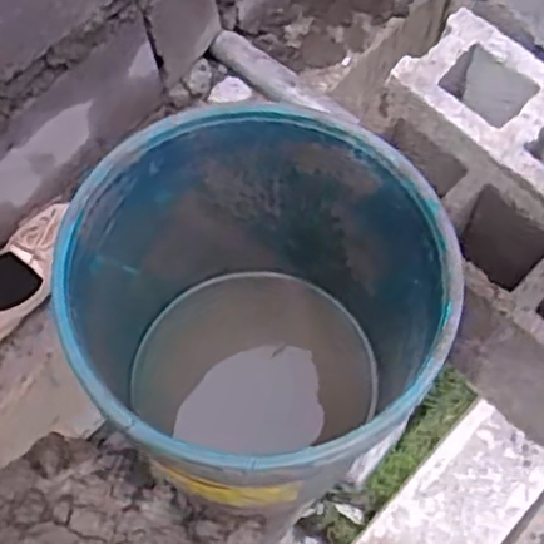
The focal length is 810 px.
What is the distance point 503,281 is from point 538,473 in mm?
248

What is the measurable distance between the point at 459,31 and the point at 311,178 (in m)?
0.282

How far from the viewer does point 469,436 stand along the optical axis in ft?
3.069

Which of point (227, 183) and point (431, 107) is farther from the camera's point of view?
point (431, 107)

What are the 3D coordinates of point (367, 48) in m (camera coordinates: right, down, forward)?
(0.152, -0.354, 1.305)

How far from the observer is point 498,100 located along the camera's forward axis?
3.079ft

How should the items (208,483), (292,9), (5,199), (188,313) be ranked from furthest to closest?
(292,9)
(5,199)
(188,313)
(208,483)

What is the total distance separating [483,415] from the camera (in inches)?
37.42

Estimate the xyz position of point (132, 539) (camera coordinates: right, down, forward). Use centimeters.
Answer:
(-14.1, 27.0, 81.1)

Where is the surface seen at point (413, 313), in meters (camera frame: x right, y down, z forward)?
(0.141, 0.042, 0.817)

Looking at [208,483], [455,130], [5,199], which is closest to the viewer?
[208,483]

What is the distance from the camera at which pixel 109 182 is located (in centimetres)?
67.6

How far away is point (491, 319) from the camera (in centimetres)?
79.1

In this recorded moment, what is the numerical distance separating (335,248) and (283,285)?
128 mm

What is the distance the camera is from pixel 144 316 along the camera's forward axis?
2.947ft

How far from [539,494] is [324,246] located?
14.67 inches

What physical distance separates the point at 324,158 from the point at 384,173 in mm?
59

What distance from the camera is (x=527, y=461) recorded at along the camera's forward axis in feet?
3.029

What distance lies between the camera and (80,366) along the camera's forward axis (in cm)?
58.4

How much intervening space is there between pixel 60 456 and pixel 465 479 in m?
0.446

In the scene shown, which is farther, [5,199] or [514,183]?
[5,199]

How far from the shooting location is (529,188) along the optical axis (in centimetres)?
84.2

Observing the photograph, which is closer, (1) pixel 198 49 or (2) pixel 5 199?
(2) pixel 5 199
